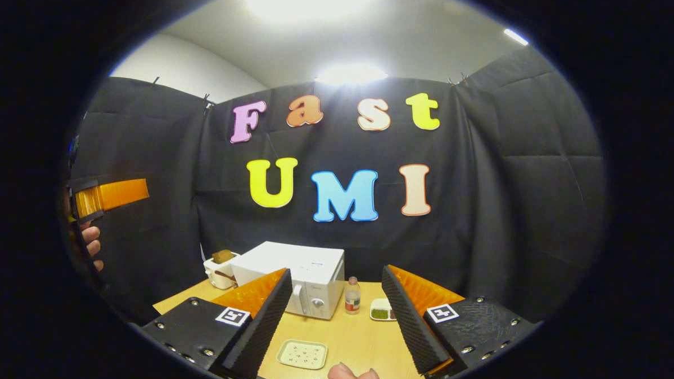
the spot at (217, 247) observed depth: 0.997 m
sensor-to-spot at (320, 259) distance: 0.642 m
nearer item, the spot at (419, 190) vs the spot at (219, 119): the spot at (419, 190)
the spot at (217, 181) depth value: 0.998 m
straight-line distance the spot at (320, 259) to the spot at (225, 216): 0.760 m
direct distance the spot at (217, 181)–the spot at (419, 190): 1.204 m
the spot at (310, 129) distance from viewpoint: 0.951 m
